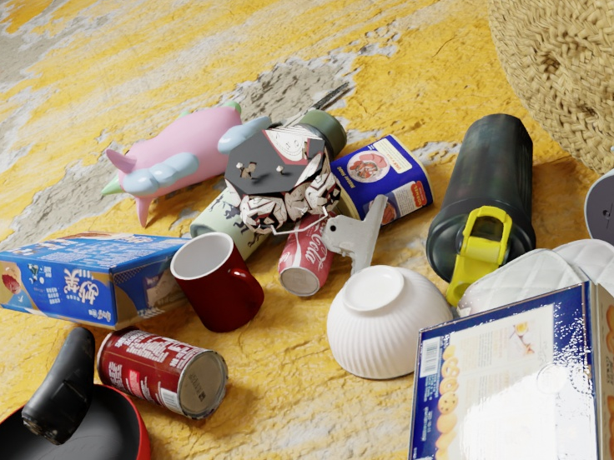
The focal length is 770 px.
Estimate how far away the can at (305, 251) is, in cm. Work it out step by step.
Opposite edges: (316, 215), (287, 291)
Real size ~ 8.7 cm
Size in pixels = sqrt((316 - 287)**2 + (291 - 215)**2) = 81 px
Distance = focal length * real size / size in pixels = 770 * 8.7 / 81 = 82.7 cm
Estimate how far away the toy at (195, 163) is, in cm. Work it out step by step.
Opposite edges: (104, 195), (237, 104)
Real size ~ 22.2 cm
Size in pixels = sqrt((237 - 104)**2 + (195 - 104)**2) = 161 px
Distance = focal length * real size / size in pixels = 770 * 22.2 / 161 = 106.2 cm
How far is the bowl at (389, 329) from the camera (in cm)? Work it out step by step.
Opposite edges: (326, 318), (452, 318)
Real size ~ 11.7 cm
Size in pixels = 452 - 326 = 126 px
Distance = focal length * real size / size in pixels = 770 * 11.7 / 126 = 71.5 cm
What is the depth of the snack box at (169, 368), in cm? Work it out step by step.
Opposite edges: (97, 354), (225, 391)
Real size ~ 13.4 cm
Size in pixels = sqrt((225 - 97)**2 + (391 - 354)**2) = 133 px
Distance = focal length * real size / size in pixels = 770 * 13.4 / 133 = 77.6 cm
